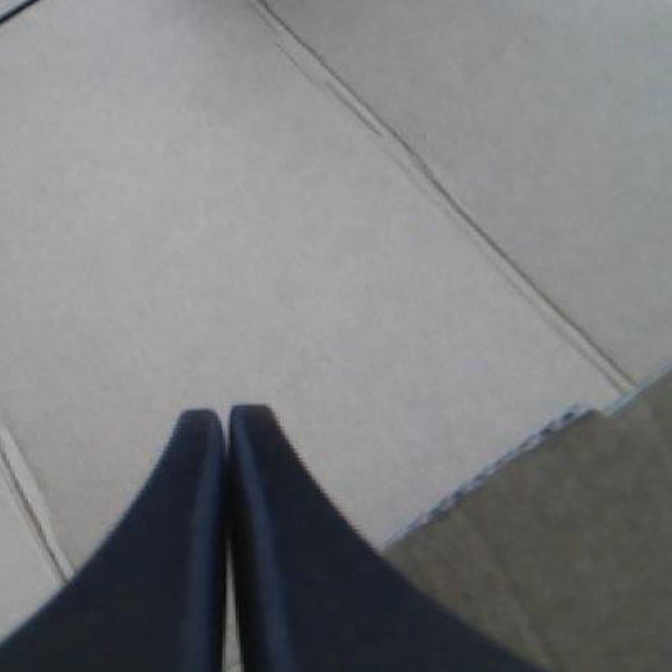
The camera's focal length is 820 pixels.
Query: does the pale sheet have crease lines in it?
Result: Yes, it's creased.
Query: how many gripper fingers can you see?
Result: There are two gripper fingers in view.
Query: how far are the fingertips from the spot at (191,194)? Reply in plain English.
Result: roughly 19.4 centimeters
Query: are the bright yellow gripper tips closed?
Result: They look closed, but they're dark, not yellow.
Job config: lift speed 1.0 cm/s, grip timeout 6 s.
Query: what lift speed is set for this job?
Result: 1.0 cm/s
